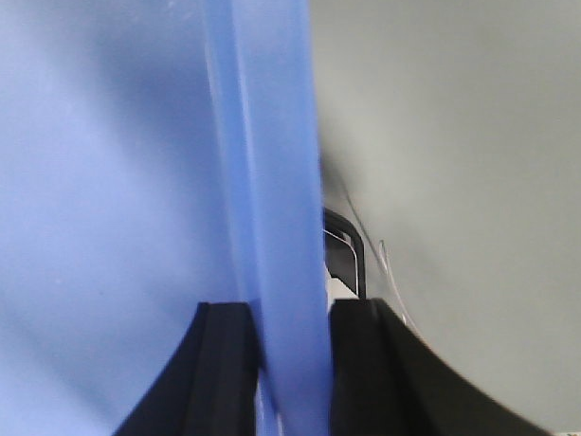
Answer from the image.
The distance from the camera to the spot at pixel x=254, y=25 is 0.085 metres.
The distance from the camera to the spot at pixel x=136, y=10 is 0.149 metres.
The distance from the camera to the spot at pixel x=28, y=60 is 0.147 metres.
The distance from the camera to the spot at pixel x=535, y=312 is 1.002 metres.
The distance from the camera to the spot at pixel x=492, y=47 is 0.899 metres.
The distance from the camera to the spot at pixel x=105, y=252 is 0.160 metres.
